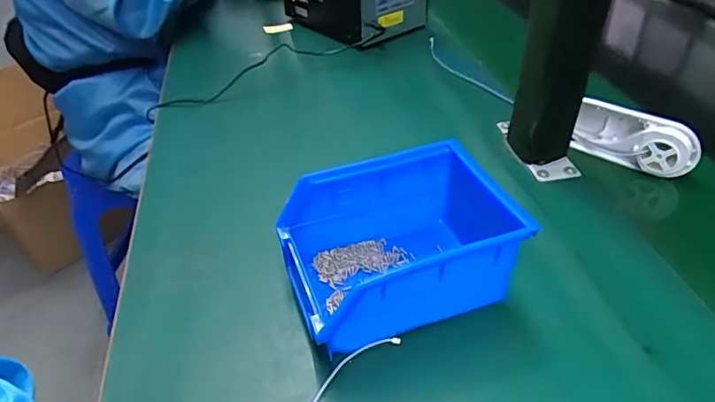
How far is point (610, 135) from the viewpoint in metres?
0.485

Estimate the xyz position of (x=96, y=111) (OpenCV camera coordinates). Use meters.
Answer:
(-0.417, -0.143, 0.811)

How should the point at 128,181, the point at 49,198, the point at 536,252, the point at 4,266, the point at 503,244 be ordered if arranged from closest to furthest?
the point at 503,244 < the point at 536,252 < the point at 128,181 < the point at 49,198 < the point at 4,266

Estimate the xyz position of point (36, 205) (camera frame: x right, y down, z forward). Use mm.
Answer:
(-794, 12, 1260)

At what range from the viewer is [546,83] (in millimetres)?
426

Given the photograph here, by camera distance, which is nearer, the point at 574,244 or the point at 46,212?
the point at 574,244

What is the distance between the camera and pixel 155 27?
0.705 metres

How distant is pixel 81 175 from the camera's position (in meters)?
0.903

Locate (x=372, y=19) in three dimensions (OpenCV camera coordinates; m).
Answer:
(0.019, -0.238, 0.668)

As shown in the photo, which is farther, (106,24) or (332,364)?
(106,24)

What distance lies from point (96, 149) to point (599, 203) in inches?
29.79

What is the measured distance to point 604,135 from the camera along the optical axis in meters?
0.486

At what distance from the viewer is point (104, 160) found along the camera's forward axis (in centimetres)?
84.6

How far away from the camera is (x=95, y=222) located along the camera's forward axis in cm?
100.8

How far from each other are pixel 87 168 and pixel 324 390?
2.477 feet

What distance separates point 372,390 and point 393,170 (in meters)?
0.149

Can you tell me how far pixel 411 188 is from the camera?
1.244 ft

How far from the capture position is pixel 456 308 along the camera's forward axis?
333mm

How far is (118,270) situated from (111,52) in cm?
53.6

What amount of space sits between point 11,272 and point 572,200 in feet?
5.218

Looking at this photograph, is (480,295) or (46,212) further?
(46,212)

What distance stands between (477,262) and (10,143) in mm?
1429

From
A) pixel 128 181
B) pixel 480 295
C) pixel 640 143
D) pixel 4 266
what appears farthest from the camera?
pixel 4 266
